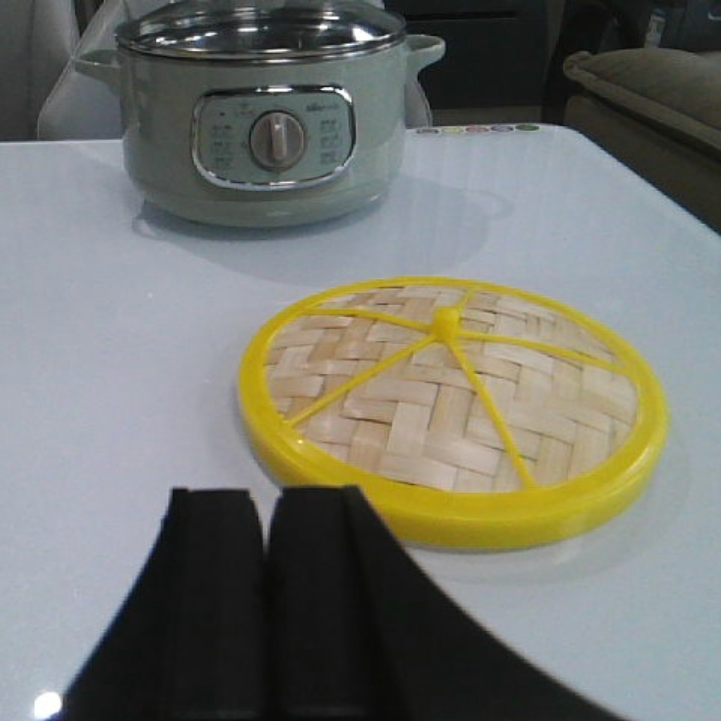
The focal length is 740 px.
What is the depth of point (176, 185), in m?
0.578
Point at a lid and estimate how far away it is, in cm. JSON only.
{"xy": [494, 419], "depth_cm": 34.4}
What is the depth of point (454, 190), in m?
0.682
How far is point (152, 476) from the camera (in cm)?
36.2
